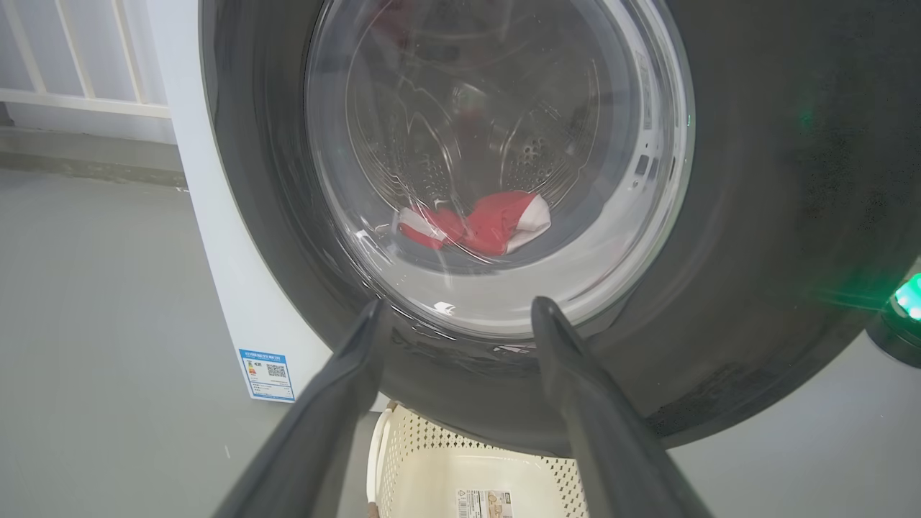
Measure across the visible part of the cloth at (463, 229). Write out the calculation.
Real span ≈ 18.0 cm
Edges: (410, 238), (550, 215)
Span in the image = √((550 − 410)² + (238 − 215)²) = 142 px
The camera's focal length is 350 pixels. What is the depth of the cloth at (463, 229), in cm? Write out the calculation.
Distance from the camera = focal length × real span / span in the image = 350 × 18.0 / 142 = 44.4 cm
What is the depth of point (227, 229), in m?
0.40
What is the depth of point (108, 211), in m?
1.03
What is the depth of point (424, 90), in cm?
37.4
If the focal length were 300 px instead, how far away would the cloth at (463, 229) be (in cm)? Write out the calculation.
Distance from the camera = focal length × real span / span in the image = 300 × 18.0 / 142 = 38.0 cm
